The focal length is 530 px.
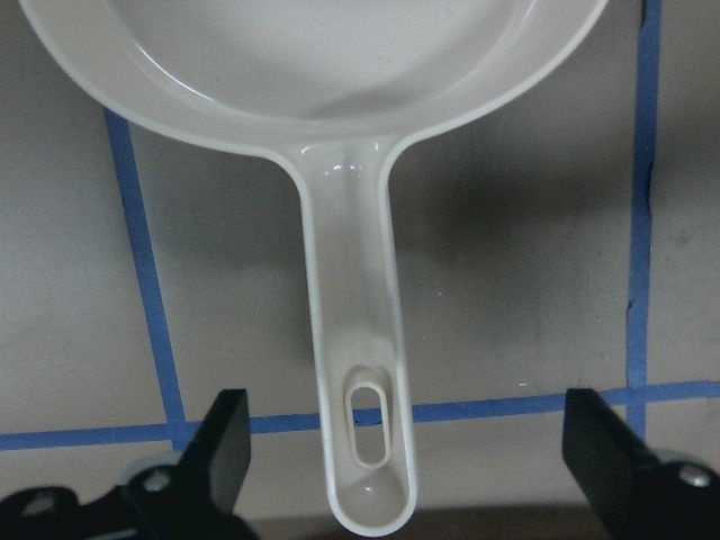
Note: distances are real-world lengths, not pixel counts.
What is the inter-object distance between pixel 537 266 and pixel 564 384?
0.213ft

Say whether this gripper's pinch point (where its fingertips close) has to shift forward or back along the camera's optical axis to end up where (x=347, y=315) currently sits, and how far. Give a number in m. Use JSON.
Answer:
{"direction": "forward", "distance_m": 0.026}

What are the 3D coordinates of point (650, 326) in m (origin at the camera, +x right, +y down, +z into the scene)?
(0.140, 0.029, 0.262)

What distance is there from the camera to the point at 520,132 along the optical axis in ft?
0.783

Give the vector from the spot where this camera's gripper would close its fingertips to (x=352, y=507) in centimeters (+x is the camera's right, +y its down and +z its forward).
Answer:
(-1.7, 4.1, 1.5)

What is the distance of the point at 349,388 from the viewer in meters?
0.181

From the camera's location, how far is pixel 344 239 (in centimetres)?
18.7

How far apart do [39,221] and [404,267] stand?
0.569ft

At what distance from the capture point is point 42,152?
0.785 ft

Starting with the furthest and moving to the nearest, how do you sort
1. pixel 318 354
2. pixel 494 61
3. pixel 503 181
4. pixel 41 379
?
pixel 41 379 → pixel 503 181 → pixel 494 61 → pixel 318 354

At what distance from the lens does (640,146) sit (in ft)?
0.789

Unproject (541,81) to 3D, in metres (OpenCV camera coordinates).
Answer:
(0.077, -0.084, 0.234)

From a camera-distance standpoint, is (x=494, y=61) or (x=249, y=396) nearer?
(x=494, y=61)

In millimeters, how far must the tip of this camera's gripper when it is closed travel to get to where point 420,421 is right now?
122

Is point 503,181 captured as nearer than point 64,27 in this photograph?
No

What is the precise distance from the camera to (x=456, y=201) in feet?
0.807

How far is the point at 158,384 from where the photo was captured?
10.51 inches

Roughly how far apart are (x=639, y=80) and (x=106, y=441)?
0.314 m

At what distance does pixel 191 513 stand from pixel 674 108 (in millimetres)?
252

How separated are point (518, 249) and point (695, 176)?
0.088 meters

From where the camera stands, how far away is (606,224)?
24.9 centimetres

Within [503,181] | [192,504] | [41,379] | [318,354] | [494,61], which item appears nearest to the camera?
[192,504]

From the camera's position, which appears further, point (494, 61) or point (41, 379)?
point (41, 379)

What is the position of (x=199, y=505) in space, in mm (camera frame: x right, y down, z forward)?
(-29, 40, 90)

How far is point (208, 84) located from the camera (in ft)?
0.744

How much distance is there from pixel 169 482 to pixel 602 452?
93 millimetres

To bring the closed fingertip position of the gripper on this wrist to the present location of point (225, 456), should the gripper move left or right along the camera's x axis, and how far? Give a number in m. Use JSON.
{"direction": "left", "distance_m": 0.044}
